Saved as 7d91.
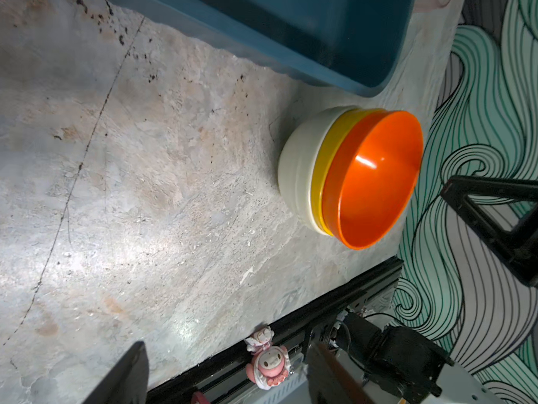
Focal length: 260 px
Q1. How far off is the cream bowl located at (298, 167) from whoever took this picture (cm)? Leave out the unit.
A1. 23.1

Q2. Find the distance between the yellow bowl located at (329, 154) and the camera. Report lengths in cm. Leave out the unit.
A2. 21.4

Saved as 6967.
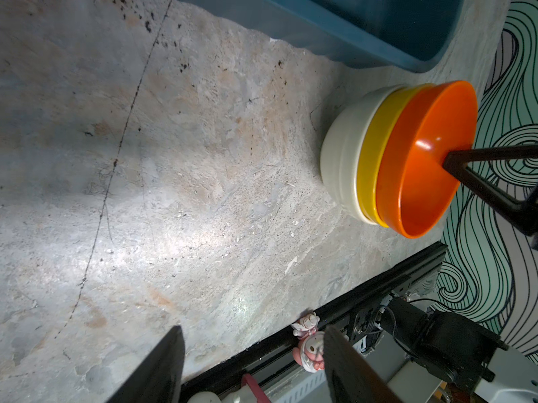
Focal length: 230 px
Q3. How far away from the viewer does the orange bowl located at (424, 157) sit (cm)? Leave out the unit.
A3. 22.3

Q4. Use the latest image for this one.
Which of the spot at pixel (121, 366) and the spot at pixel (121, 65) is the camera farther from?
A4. spot at pixel (121, 366)

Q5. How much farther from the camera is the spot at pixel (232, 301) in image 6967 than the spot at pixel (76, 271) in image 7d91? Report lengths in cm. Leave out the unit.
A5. 6.3

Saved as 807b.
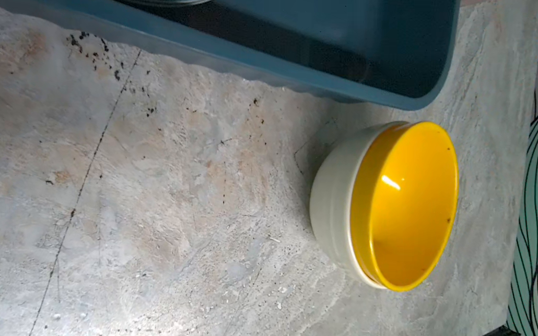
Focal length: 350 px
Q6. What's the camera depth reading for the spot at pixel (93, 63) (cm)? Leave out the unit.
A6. 19.0

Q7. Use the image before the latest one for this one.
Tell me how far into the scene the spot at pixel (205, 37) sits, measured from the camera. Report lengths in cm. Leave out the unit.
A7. 15.0

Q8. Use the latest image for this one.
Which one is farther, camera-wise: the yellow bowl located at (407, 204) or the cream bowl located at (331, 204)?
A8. yellow bowl

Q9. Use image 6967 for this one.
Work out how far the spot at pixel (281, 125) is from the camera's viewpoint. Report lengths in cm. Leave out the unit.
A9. 20.5

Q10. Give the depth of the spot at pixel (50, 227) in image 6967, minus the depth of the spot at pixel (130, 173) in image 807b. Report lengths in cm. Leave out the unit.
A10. -8.2

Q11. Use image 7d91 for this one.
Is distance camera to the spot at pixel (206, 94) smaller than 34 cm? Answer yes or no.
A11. yes

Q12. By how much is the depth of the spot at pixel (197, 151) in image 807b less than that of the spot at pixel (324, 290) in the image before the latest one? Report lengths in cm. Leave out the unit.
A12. 8.4

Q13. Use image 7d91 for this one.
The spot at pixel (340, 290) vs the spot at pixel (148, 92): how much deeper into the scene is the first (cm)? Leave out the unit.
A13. 34.9

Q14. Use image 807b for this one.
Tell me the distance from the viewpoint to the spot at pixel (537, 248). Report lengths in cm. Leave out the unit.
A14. 64.5

